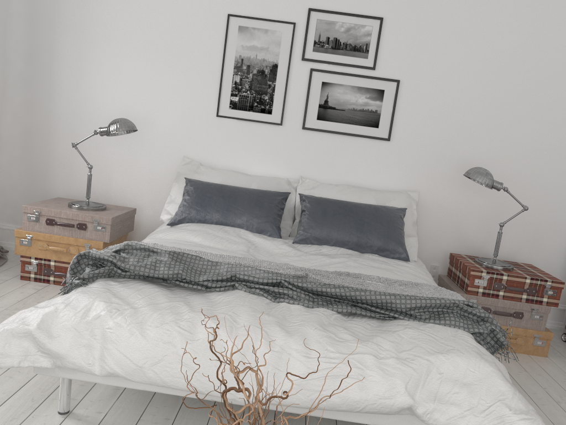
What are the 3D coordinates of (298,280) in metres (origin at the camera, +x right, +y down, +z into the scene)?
(0.08, 0.34, 2.45)

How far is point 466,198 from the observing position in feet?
13.2

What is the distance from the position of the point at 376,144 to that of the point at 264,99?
3.24ft

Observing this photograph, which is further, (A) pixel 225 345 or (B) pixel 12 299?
(B) pixel 12 299

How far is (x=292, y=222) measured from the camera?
148 inches

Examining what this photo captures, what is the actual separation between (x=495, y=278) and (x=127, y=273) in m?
2.47

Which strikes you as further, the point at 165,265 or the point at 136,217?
the point at 136,217

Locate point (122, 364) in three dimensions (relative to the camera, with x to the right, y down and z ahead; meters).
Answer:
(-0.60, 0.57, 1.84)

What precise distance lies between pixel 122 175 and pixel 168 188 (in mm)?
409

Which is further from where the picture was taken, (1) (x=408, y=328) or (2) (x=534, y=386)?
(2) (x=534, y=386)

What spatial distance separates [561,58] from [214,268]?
3235 millimetres

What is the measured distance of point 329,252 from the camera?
133 inches

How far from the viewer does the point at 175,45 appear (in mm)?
3967

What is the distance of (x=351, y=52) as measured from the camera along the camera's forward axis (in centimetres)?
390

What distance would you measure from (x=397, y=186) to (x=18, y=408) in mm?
3038

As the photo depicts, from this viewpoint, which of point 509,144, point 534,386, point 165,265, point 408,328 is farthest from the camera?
point 509,144

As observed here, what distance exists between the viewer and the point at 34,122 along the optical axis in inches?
162

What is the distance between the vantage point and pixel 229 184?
378 cm

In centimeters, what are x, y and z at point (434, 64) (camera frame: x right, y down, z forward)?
(121, -117, 389)

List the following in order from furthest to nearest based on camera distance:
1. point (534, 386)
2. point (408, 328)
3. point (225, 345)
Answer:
point (534, 386), point (408, 328), point (225, 345)

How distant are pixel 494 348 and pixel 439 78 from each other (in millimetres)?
2447

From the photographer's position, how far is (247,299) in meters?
2.19

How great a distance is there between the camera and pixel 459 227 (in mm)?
4068
